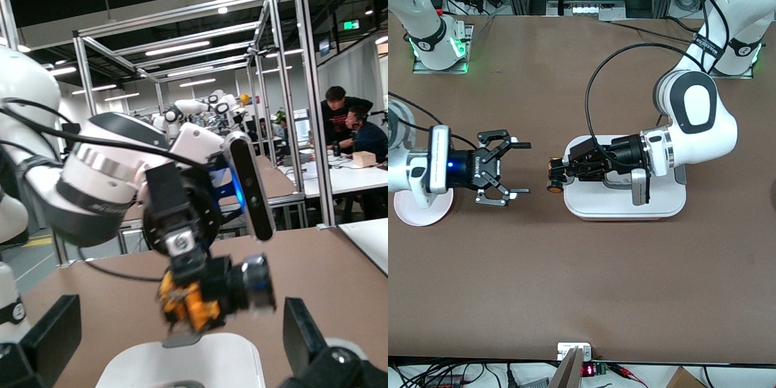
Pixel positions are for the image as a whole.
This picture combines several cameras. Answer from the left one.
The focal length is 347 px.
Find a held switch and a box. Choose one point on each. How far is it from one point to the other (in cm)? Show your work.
Held switch: pixel (205, 295), depth ≈ 31.0 cm
Box: pixel (179, 369), depth ≈ 49.0 cm
Offset across the image ≈ 17.2 cm
Depth offset = 49.0 − 31.0 = 18.0 cm
Straight-line distance = √(offset across the image² + depth offset²) = √(17.2² + 18.0²) = 24.9 cm
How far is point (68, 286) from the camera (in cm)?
126.0
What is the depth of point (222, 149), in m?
0.38
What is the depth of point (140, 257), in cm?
144.7
